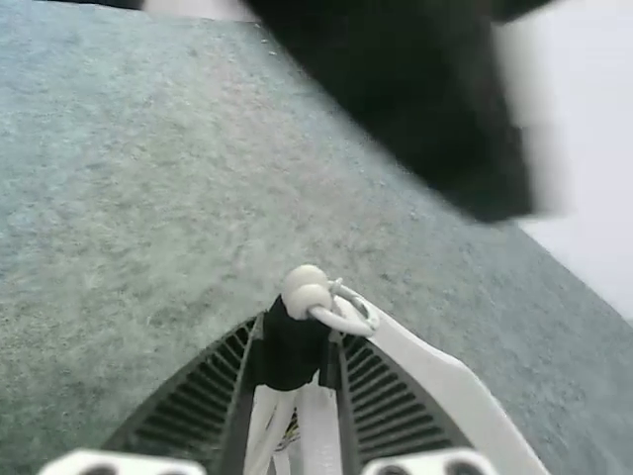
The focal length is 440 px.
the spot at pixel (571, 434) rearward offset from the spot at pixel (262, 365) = 17.8 cm
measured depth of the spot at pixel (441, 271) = 37.3 cm
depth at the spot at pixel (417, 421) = 8.6 cm
